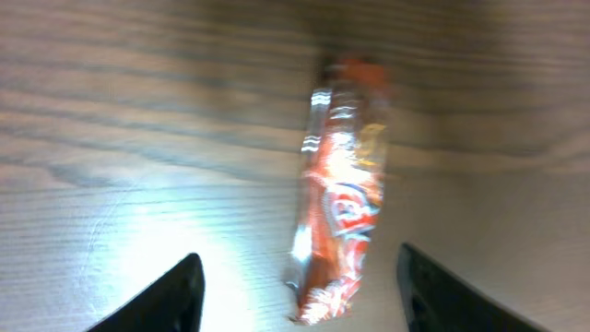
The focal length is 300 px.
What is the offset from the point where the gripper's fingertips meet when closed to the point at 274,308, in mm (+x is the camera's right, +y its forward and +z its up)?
(-13, 116, -67)

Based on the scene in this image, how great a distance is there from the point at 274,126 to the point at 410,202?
0.386ft

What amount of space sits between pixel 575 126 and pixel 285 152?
0.249 meters

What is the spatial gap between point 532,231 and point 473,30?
187 millimetres

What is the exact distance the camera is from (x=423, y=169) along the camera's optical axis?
0.711 ft

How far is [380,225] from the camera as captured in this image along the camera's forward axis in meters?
0.218

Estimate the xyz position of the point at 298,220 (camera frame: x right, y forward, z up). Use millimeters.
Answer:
(4, 200, -37)

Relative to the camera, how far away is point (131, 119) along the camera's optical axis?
15.9 cm

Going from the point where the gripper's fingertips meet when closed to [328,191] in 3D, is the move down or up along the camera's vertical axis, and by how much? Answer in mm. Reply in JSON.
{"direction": "up", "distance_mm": 19}

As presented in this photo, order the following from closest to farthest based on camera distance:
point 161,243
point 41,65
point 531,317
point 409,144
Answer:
point 41,65
point 161,243
point 409,144
point 531,317

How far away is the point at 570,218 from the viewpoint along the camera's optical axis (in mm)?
273

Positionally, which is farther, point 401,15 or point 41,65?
point 401,15

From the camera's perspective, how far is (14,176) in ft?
0.496

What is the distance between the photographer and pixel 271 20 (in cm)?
16.6

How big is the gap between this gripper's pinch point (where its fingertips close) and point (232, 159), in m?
0.098

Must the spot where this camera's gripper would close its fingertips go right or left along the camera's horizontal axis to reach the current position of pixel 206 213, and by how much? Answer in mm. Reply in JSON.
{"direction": "left", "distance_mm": 52}

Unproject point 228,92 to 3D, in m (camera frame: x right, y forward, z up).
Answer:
(-0.036, 0.169, 0.041)

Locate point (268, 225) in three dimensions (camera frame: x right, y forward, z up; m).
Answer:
(-0.015, 0.195, -0.039)

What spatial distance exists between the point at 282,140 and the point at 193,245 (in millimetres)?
85

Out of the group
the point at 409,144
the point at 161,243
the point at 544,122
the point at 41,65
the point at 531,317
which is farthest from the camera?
the point at 531,317

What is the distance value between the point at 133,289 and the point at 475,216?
0.255m

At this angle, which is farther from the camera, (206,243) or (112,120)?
(206,243)

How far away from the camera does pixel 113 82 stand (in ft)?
0.501

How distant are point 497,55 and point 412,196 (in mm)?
117

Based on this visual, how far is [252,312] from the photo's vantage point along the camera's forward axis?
0.207 metres

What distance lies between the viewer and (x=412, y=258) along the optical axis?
0.082 meters

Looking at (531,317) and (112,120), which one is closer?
(112,120)
